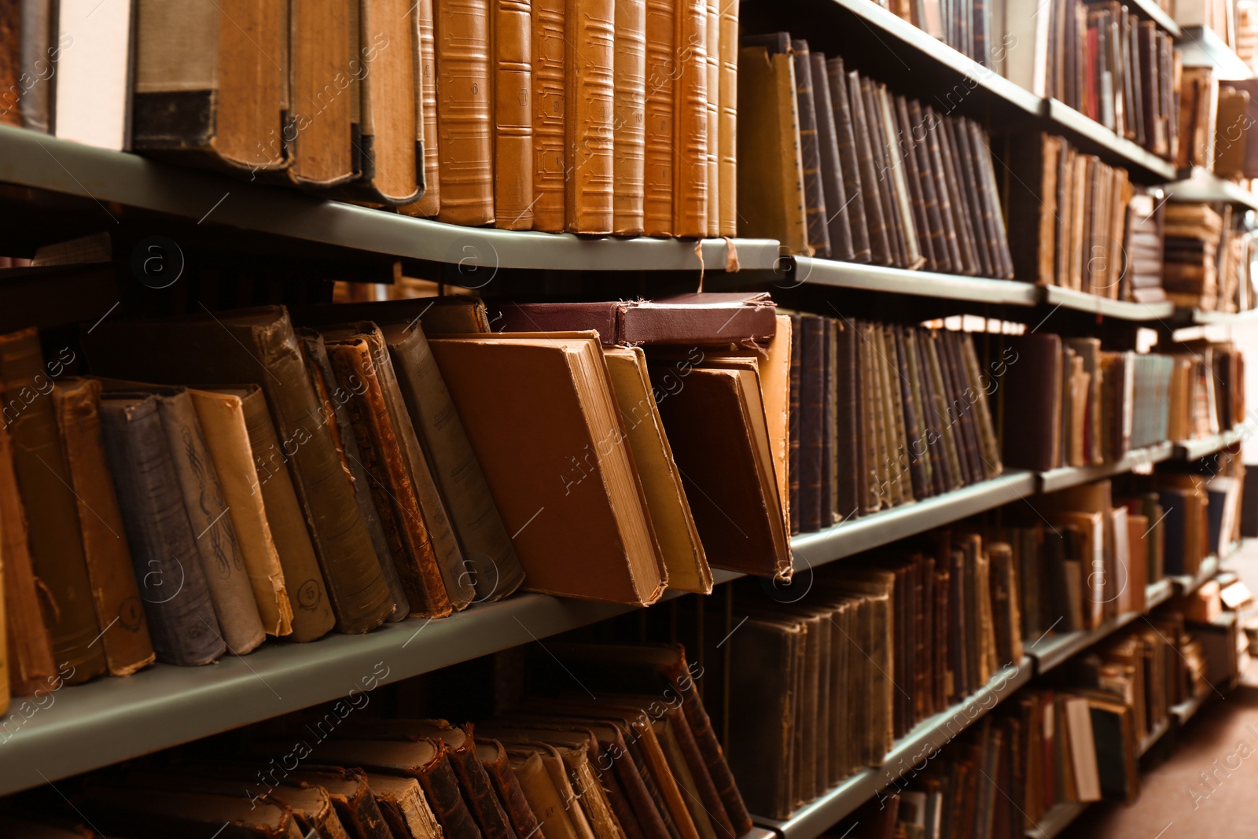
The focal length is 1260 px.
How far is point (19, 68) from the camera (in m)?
0.858
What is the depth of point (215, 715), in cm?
92.3
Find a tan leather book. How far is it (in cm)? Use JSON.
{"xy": [101, 528], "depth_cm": 92.1}
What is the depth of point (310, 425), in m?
0.993
